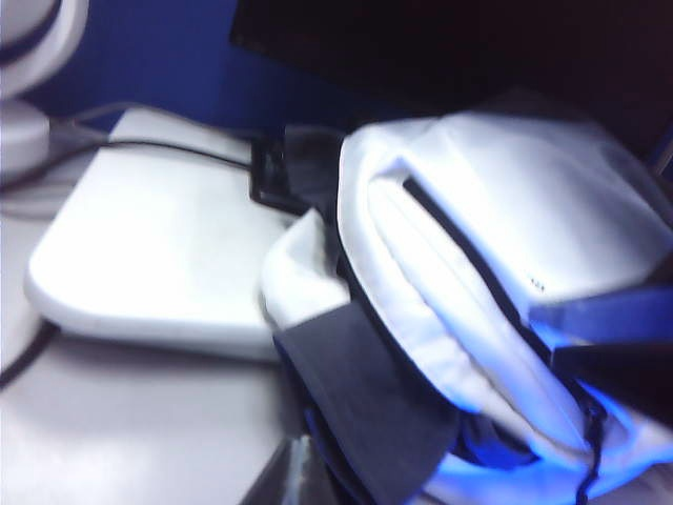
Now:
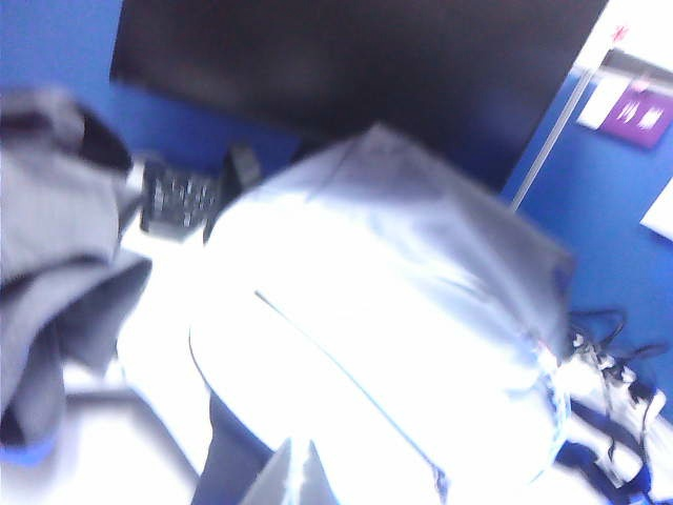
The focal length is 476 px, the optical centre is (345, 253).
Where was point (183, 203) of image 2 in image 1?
hidden
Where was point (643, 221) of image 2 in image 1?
out of view
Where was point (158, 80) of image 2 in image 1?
[277, 44]
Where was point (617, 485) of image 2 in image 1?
out of view
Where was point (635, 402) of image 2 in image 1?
out of view
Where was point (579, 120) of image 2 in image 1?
out of view
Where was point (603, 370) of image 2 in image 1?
out of view
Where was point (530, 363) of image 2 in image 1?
out of view
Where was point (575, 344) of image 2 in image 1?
out of view
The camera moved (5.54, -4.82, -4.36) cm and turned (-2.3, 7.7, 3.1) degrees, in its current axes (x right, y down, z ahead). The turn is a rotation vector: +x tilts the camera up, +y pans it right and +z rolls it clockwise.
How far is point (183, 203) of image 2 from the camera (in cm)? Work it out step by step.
In image 1: hidden, so can't triangulate
Estimated depth ≈ 57.2 cm
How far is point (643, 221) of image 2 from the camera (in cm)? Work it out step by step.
In image 1: out of view, so can't triangulate
Estimated depth ≈ 81.7 cm
